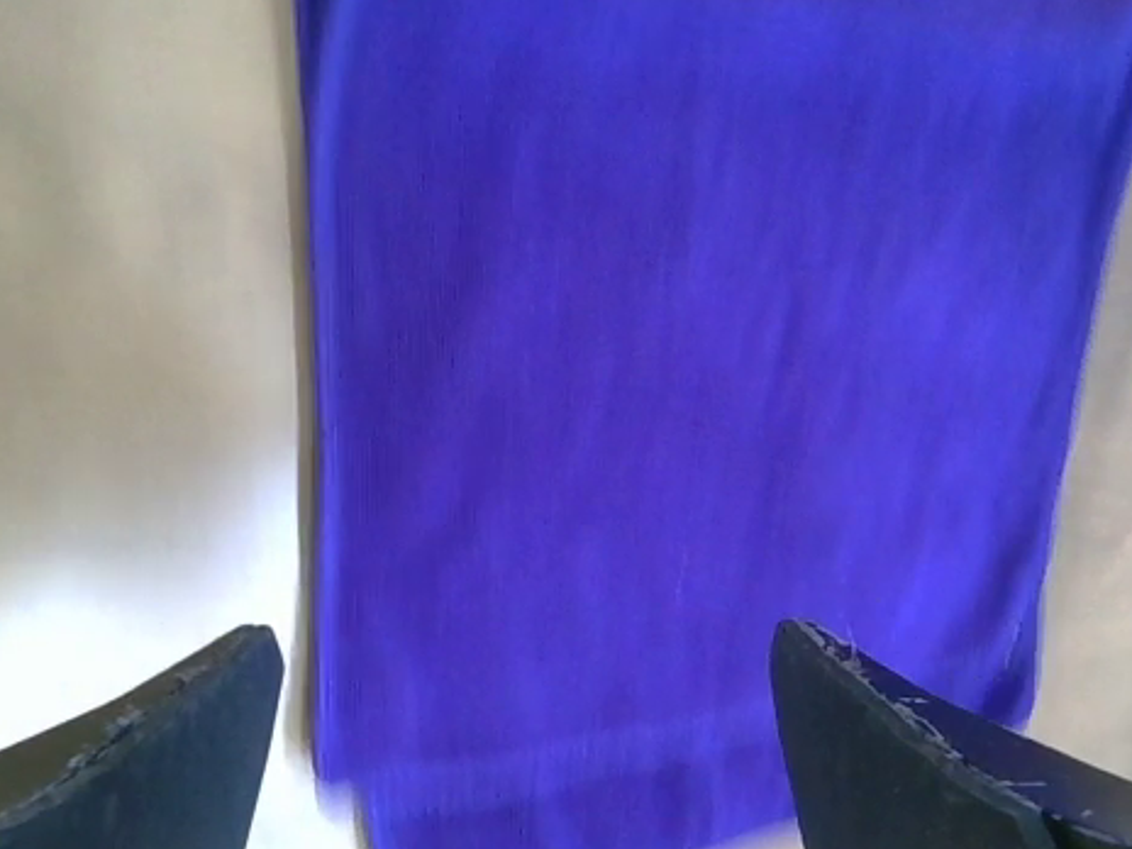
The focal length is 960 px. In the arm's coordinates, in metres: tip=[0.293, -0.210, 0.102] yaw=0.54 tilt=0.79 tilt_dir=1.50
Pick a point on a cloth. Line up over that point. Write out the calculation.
Cloth: pixel (723, 379)
Spot straight below the gripper: (330, 512)
Offset right in the picture ≈ 0.116 m
Offset up in the picture ≈ 0.025 m
Picture right, in the arm's axes = (cos(yaw), sin(yaw)) = (cos(0.54), sin(0.54)) = (0.858, 0.514)
Picture up, in the arm's axes = (-sin(yaw), cos(yaw)) = (-0.514, 0.858)
Move = offset right × picture right + offset up × picture up = 0.116 × (0.858, 0.514) + 0.025 × (-0.514, 0.858) = (0.087, 0.081) m
Goal = tip + move = (0.293, -0.210) + (0.087, 0.081) = (0.380, -0.129) m
Distance to move = √(0.087² + 0.081²) = 0.119 m
Lined up before moving (within 0.02 m)? 0.119 ≥ 0.02, so no
